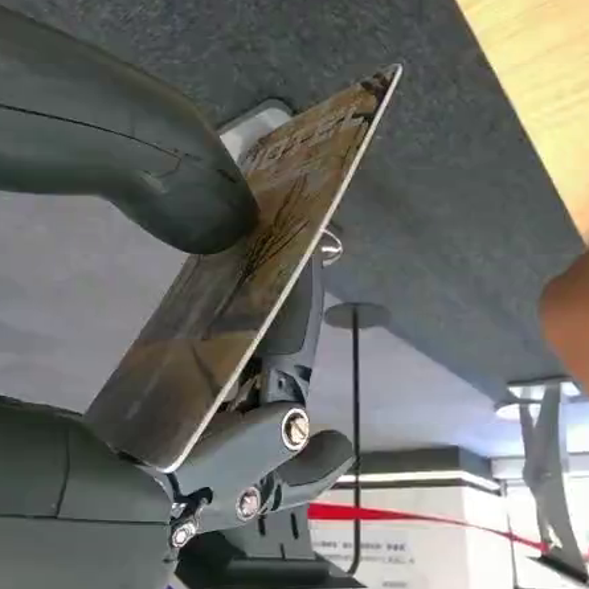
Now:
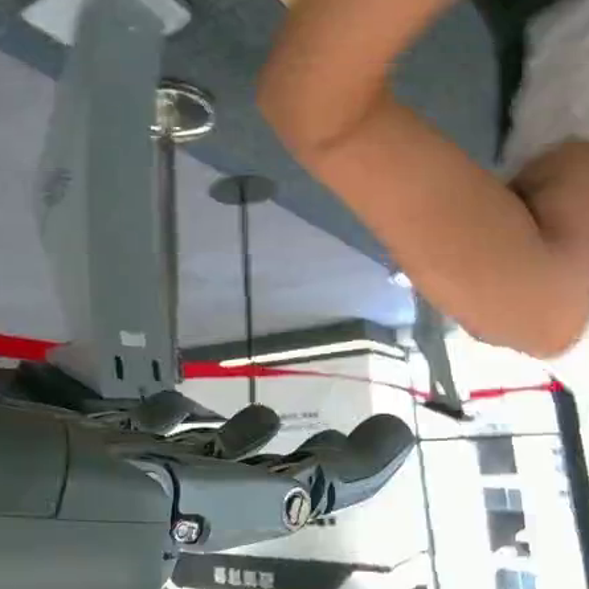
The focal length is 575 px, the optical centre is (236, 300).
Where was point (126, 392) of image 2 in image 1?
[268, 550]
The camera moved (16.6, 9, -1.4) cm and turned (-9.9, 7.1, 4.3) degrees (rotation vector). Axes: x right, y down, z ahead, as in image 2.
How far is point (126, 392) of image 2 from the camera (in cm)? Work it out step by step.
Same point in image 1: (268, 550)
Lens distortion: small
Corrected for the turn = (268, 550) rotated by (9.9, -7.1, -4.3) degrees = (211, 439)
Disparity in x = 211 − 126 = 85 px
Pixels from centre = 211 − 236 = -25 px
Depth = (focal length × move right − pixels from centre × move ahead) / disparity = (575 × 16.6 − (-25) × (-1.4)) / 85 = (9545 − 35) / 85 = 9510 / 85 = 111.9 cm
